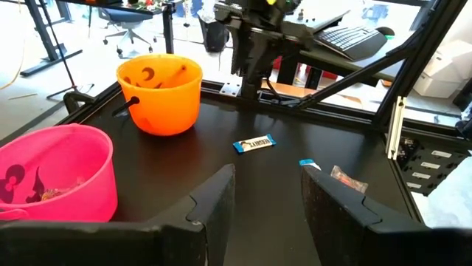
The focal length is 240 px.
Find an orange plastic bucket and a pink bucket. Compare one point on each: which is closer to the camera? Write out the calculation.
Orange plastic bucket: at (159, 77), depth ≈ 58.3 cm
Pink bucket: at (57, 158), depth ≈ 37.6 cm
Compare the depths: 37.6 < 58.3
Closer to the camera: pink bucket
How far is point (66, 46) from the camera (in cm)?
289.7
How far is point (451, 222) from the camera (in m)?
1.40
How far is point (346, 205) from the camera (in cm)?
6.8
